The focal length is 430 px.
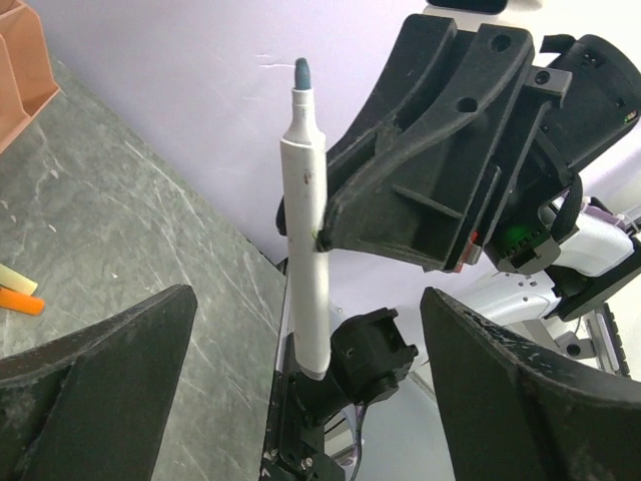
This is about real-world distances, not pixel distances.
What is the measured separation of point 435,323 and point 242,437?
0.351 metres

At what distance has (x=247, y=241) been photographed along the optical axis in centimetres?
67.9

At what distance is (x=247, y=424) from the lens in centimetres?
42.8

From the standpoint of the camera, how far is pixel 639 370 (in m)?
1.166

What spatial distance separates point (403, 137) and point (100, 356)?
0.375 feet

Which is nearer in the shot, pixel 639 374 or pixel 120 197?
pixel 120 197

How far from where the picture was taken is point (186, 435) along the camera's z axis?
36.3 cm

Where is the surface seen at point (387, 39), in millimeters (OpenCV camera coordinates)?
(93, -281, 603)

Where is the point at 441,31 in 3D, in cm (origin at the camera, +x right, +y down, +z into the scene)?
(5.0, -8.7, 18.0)

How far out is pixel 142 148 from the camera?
1.950 feet

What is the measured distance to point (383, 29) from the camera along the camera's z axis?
0.598 meters

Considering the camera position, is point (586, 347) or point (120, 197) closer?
point (120, 197)

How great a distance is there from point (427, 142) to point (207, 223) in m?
0.501

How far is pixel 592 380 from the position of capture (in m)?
0.068

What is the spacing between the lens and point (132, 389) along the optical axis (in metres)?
0.101

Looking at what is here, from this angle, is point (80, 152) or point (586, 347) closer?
point (80, 152)

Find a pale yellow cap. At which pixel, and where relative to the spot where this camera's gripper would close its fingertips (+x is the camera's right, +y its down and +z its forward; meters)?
[9,280], offset (-0.221, 0.010, 0.164)
